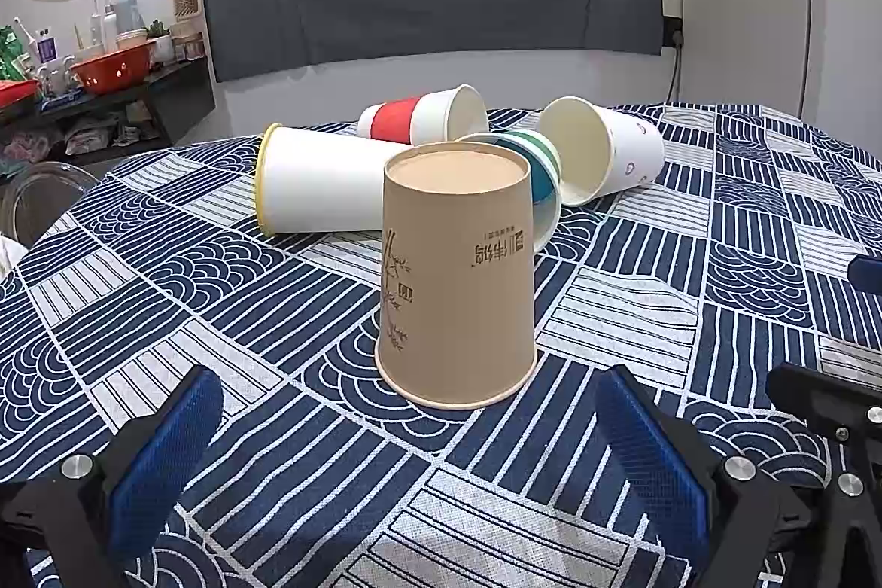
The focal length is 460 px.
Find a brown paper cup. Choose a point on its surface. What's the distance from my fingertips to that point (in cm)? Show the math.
Where the fingertips would meet: pixel (404, 361), depth ~ 13.1 cm
Brown paper cup: pixel (455, 308), depth ~ 15.2 cm
Ahead = object depth - fingertip depth = 15.2 - 13.1 = 2.1 cm
Right of the fingertips ~ 1.7 cm
Down from the fingertips ~ -1.2 cm
Straight-line distance = sqrt(ahead**2 + right**2 + down**2) = sqrt(2.1**2 + 1.7**2 + (-1.2)**2) = 3.0 cm
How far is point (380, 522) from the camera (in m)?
0.128
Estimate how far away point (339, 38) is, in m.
0.984
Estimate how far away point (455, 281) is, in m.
0.148
